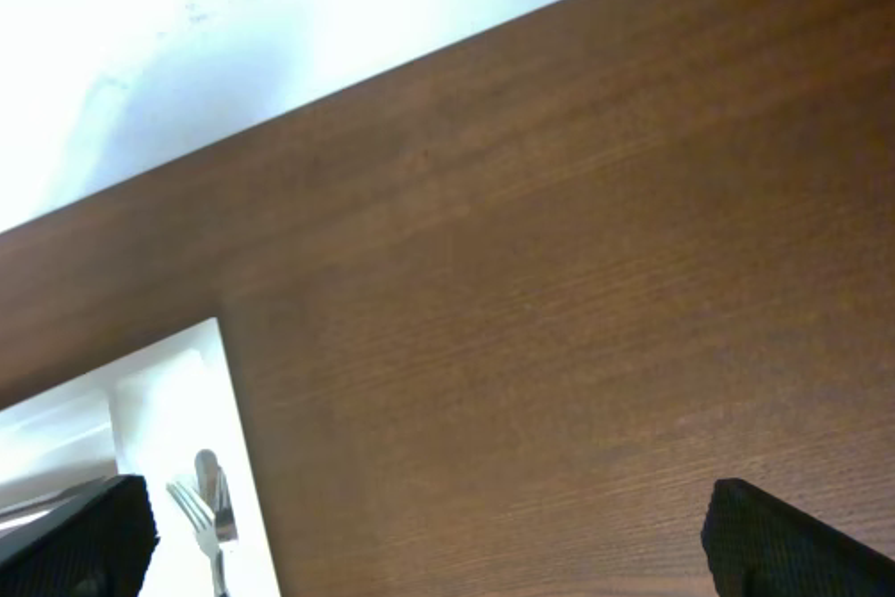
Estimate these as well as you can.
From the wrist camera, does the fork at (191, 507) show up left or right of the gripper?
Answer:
left
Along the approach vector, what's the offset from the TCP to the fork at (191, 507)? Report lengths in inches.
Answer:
9.3 inches
